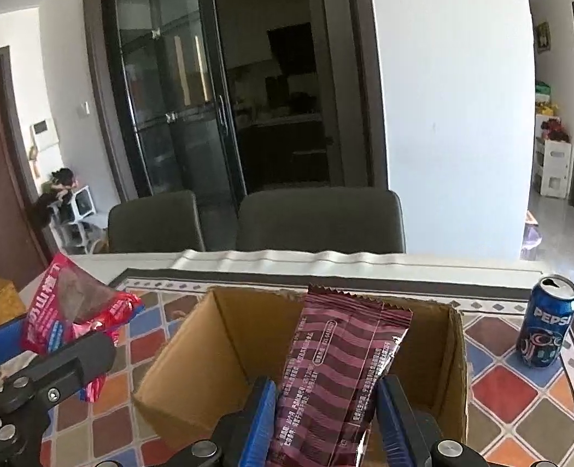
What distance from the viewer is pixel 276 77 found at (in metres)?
3.405

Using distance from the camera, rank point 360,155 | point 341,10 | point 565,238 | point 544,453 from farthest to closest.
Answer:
1. point 565,238
2. point 360,155
3. point 341,10
4. point 544,453

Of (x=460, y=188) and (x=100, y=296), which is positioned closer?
(x=100, y=296)

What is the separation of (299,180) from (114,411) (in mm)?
3303

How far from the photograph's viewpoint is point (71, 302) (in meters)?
0.131

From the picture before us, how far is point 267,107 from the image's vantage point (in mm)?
3573

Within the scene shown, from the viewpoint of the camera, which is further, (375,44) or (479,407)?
(375,44)

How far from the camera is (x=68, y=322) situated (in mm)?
125

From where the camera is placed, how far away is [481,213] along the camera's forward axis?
1.217m

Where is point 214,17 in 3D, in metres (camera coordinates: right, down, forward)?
(-0.371, -1.045, 1.350)

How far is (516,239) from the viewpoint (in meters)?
1.199

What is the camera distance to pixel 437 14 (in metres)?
0.958

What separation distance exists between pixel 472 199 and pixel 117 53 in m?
1.992

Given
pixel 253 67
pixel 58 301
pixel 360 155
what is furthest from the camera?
pixel 253 67

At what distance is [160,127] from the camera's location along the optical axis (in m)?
1.745

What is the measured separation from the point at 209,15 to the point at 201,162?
0.789 m

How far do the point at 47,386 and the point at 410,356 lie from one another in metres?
0.278

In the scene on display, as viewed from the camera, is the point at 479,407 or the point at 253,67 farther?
the point at 253,67

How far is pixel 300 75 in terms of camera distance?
3309 mm

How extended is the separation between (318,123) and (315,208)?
2.774m

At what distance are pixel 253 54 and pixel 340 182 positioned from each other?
2.487 metres

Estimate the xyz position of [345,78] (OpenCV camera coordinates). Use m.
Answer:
(0.235, -0.690, 1.362)

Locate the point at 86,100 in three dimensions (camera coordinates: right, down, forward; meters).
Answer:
(-1.224, -0.858, 1.686)
